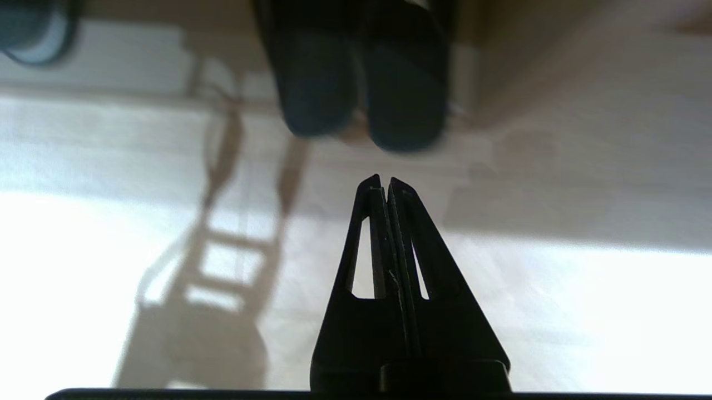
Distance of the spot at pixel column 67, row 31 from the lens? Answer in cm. ~37.2 cm
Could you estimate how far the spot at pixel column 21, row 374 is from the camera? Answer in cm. ~46.8 cm
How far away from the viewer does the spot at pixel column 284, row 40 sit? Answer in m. ~0.366 m
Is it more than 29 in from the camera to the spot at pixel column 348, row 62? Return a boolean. false
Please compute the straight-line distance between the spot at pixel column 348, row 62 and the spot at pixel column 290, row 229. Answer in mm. ~212 mm
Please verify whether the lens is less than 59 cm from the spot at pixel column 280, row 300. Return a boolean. true
